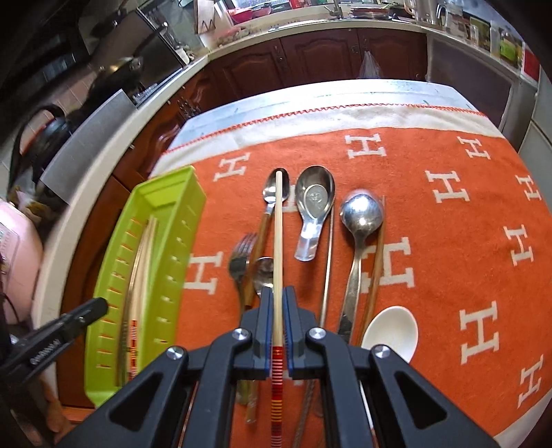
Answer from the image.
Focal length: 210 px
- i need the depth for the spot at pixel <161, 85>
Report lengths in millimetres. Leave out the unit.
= 519
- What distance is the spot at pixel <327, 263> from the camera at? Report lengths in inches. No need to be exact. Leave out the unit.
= 7
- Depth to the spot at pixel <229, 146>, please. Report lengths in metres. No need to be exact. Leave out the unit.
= 0.30
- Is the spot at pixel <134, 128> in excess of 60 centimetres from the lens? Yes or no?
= no
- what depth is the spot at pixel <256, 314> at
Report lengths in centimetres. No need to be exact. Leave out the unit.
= 10
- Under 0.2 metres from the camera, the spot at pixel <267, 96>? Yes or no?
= no
